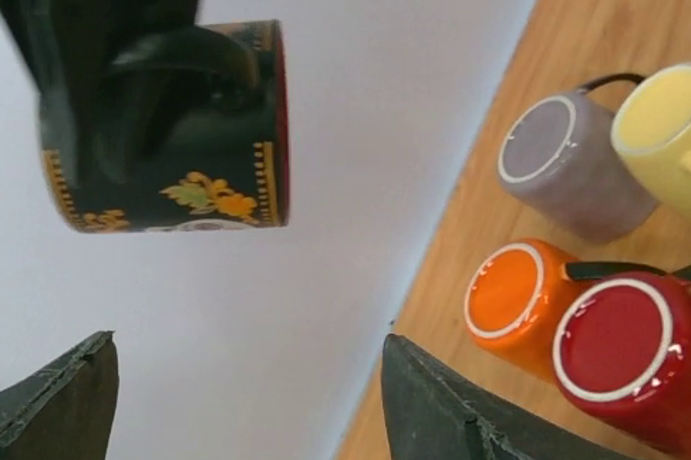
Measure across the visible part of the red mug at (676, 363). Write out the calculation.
True size ≈ 10.2 cm
Endpoints: (676, 271), (676, 457)
Size in the image = 457 − 271 = 186 px
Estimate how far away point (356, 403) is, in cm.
69.1
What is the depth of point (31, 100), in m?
0.579
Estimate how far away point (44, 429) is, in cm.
9.6
